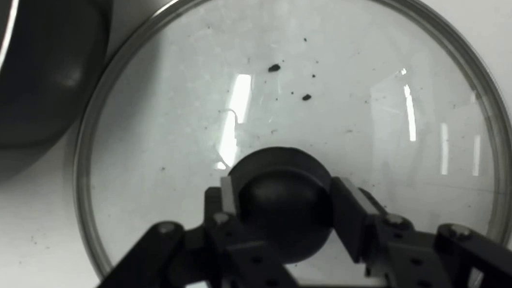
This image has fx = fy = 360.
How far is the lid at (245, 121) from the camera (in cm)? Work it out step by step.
Real size ≈ 24.4 cm
Edge pixels: (80, 135), (501, 101)
Apparent size = √((501 − 80)² + (135 − 101)²) = 422 px
Depth = focal length × real size / apparent size = 360 × 24.4 / 422 = 20.8 cm
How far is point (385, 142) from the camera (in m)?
0.206
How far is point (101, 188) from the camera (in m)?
0.232
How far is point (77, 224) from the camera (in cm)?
23.9
